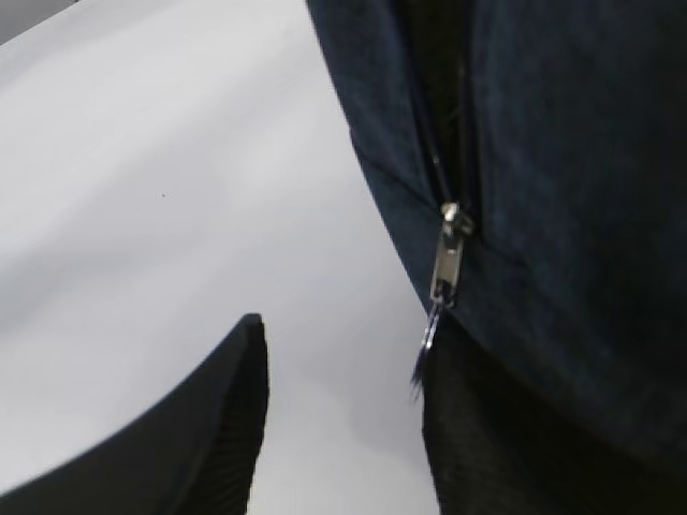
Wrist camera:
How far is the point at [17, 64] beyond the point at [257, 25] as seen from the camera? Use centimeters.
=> 14
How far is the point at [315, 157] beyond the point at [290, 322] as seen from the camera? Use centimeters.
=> 7
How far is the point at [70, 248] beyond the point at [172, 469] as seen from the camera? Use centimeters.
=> 24
